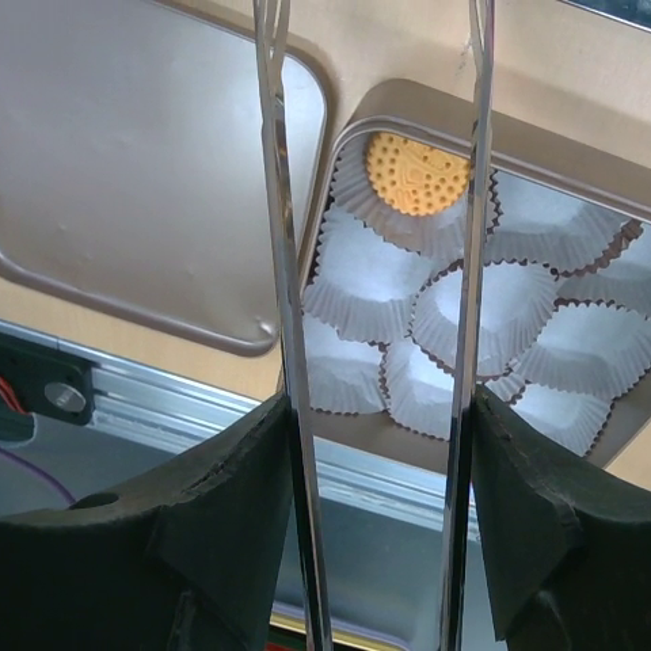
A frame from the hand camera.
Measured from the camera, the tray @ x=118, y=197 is 28.7 cm away.
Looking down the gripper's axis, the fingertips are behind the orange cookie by 13.1 cm.
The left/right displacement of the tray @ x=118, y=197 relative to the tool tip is 14.7 cm to the left.
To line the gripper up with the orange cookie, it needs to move 1.4 cm to the right.
